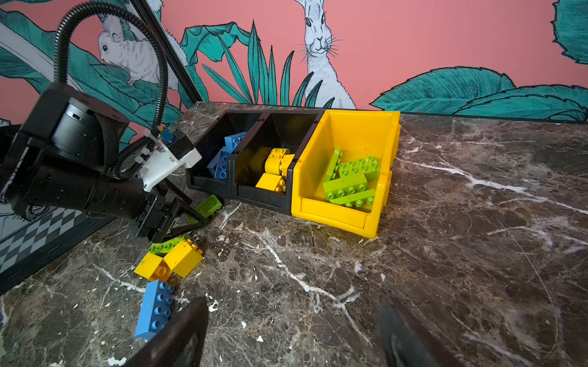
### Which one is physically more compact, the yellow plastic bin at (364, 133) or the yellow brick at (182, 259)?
the yellow brick

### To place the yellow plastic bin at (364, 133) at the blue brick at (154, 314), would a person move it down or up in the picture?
down

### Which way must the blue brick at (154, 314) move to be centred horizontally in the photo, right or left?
right

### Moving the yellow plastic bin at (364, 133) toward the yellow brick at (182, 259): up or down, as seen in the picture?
down

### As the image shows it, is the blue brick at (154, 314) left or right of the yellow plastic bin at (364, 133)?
left

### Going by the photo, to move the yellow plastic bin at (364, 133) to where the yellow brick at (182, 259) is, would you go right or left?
left

